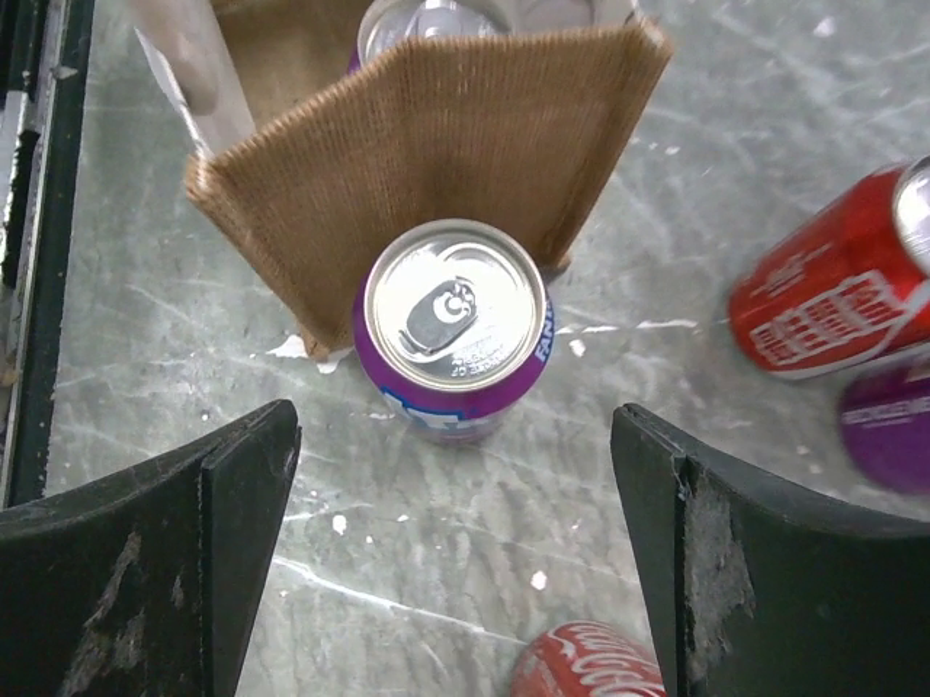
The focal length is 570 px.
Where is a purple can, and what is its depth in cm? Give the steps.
Location: (454, 327)
Opposite edges: (388, 399), (520, 247)
Apparent size = √((520 − 388)² + (399 − 247)²) = 201 px
Physical size ≈ 6.2 cm
Distance from the camera = focal length × physical size ÷ apparent size = 570 × 6.2 ÷ 201 = 17.6 cm
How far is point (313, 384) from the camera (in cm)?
27.7
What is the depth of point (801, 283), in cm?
22.6
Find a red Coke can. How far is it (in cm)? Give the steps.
Location: (837, 298)
Opposite edges: (820, 212), (869, 358)
Apparent size = √((869 − 820)² + (358 − 212)²) = 154 px
Physical size ≈ 6.2 cm
Distance from the camera = focal length × physical size ÷ apparent size = 570 × 6.2 ÷ 154 = 22.9 cm
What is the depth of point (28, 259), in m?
0.29
